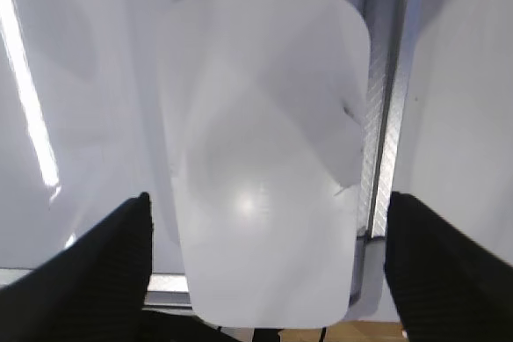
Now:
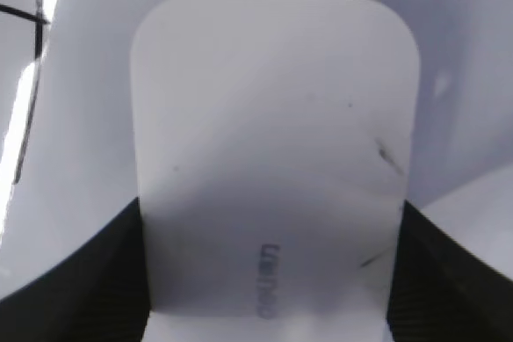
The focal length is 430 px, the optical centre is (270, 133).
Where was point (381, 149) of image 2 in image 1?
moved
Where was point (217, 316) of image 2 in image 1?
out of view
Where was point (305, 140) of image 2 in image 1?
out of view
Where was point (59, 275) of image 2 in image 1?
on the gripper
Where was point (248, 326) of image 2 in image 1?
out of view
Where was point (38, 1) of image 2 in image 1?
out of view
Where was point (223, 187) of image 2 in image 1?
out of view
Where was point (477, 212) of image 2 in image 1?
out of view
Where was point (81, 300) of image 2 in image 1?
on the gripper
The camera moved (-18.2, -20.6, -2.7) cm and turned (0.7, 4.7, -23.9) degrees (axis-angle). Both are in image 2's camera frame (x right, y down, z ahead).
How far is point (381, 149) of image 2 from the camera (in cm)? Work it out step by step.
Match in image 1: it moved, so can't triangulate
Estimated depth ≈ 9.4 cm
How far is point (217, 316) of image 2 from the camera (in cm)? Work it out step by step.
Match in image 1: out of view, so can't triangulate
Estimated depth ≈ 10.7 cm
